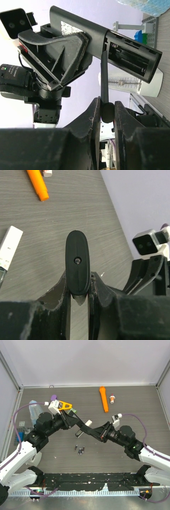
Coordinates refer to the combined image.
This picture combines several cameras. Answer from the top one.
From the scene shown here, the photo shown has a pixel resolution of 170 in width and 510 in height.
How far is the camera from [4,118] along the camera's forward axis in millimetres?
829

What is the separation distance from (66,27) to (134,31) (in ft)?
1.930

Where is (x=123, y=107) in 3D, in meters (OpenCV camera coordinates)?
(0.029, 0.017, 0.114)

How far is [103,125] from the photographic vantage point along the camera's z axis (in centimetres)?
49.0

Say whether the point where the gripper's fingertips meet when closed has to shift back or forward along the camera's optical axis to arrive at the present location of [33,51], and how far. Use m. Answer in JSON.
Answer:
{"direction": "forward", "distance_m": 0.093}

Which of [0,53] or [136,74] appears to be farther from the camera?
[0,53]

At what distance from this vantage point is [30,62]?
25.1 cm

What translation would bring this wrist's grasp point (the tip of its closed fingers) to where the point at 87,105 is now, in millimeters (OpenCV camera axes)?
(-6, 93, 662)

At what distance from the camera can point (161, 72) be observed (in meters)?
0.450

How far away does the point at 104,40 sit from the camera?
0.535 ft

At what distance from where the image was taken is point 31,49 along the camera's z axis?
0.241 metres

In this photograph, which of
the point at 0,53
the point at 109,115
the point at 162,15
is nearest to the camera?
the point at 109,115

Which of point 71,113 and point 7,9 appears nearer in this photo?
point 7,9

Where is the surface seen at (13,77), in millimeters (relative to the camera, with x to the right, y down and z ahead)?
(-129, -13, 305)

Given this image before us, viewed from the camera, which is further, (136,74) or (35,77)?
(35,77)

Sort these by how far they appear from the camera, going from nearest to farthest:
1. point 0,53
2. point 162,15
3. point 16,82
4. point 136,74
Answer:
point 136,74, point 16,82, point 162,15, point 0,53

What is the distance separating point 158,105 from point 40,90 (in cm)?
37.4

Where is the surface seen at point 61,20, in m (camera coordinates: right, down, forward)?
(-0.027, -0.078, 0.194)

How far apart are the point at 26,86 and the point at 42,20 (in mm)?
476

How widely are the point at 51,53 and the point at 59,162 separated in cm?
21.1

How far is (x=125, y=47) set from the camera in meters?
0.149

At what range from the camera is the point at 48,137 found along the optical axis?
34mm

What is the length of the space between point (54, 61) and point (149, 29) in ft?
1.322

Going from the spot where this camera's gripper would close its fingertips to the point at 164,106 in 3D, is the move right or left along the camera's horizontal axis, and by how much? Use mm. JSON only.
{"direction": "right", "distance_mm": 224}

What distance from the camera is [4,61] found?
2.434ft

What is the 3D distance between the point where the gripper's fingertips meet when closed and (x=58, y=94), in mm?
195

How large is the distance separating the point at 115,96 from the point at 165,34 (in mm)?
438
